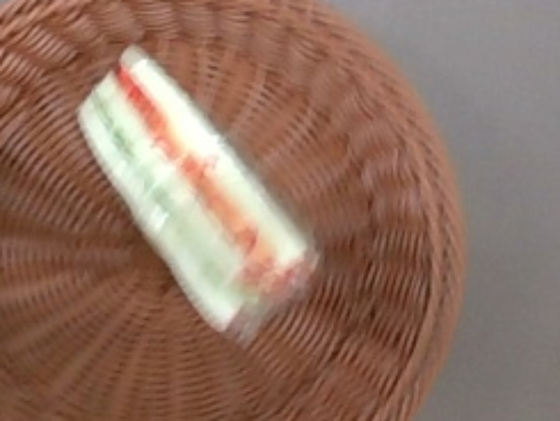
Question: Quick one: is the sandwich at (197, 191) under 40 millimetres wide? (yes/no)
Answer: no

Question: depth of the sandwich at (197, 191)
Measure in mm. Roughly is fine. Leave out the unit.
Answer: 380

